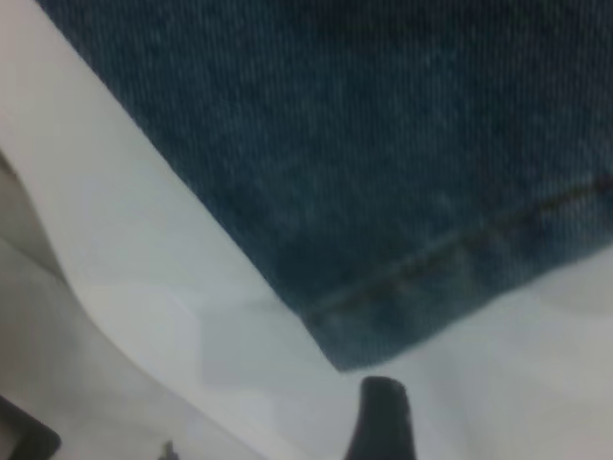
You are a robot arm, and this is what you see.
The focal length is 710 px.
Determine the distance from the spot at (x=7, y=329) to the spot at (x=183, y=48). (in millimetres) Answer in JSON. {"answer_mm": 318}
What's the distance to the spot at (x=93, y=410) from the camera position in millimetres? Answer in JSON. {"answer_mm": 448}
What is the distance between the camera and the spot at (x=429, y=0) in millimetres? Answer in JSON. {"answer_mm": 162}
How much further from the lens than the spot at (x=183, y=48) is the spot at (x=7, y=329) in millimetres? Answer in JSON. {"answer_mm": 261}
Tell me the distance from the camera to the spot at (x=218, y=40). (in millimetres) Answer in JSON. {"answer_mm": 165}
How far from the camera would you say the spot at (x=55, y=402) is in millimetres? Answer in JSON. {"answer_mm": 447}
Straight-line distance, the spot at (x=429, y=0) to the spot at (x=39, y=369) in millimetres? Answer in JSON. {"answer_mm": 364}
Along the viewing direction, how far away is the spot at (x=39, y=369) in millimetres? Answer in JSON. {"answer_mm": 439}
